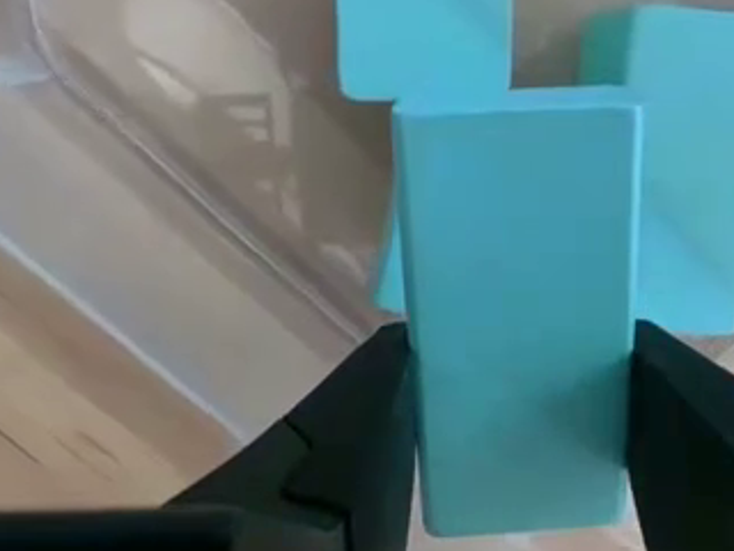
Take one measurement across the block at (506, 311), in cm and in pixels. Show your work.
Physical size: about 2.7 cm
Opposite edges: (412, 318), (632, 304)
Size in pixels = sqrt((632 - 412)^2 + (318 - 304)^2) = 220 px
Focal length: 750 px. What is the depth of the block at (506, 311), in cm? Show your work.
Distance from the camera = focal length * physical size / size in pixels = 750 * 2.7 / 220 = 9.2 cm
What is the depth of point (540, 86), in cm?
16.8
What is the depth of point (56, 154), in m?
0.17
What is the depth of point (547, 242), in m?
0.09
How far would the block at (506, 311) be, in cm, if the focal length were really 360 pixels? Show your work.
Distance from the camera = focal length * physical size / size in pixels = 360 * 2.7 / 220 = 4.4 cm
